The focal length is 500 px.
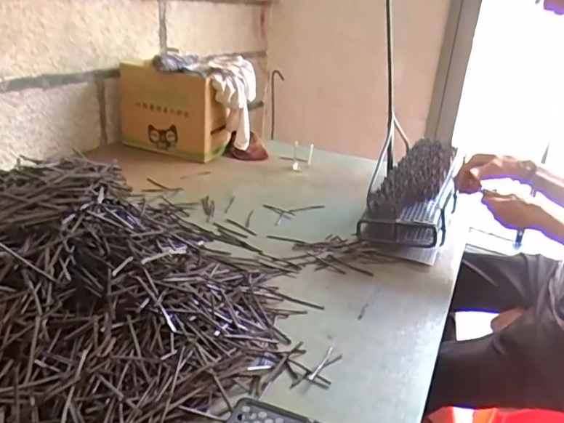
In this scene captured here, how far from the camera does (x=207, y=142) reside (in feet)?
4.825

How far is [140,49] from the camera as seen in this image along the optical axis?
1.645 meters

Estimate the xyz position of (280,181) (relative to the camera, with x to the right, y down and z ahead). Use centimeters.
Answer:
(-0.3, -8.7, 145.4)

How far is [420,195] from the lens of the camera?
1022mm

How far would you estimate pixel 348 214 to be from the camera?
120.6cm

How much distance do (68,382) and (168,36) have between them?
148.7cm

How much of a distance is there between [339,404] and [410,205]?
514 mm

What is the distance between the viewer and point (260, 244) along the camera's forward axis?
1.014 metres

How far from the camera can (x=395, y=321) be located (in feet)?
2.598

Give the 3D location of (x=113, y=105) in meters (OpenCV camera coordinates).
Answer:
(-0.512, -0.324, 1.531)

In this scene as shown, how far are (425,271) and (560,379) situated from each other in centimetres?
27.8

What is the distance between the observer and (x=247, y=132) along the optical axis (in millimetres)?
1496

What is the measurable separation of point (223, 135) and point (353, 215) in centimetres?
55.5

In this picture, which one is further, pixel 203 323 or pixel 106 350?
pixel 203 323

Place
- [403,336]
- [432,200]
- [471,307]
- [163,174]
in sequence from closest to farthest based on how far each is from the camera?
[403,336]
[432,200]
[471,307]
[163,174]

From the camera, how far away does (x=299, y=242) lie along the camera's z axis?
3.347 ft

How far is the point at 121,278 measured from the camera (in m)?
0.629

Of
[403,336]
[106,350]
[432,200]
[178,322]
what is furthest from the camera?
[432,200]

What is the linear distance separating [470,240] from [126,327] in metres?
1.996

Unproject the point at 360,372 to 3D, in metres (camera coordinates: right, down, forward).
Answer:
(0.106, 0.215, 0.673)

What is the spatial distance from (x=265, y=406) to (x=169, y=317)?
0.195 meters

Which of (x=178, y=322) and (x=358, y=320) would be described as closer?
(x=178, y=322)

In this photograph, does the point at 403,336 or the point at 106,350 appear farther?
the point at 403,336
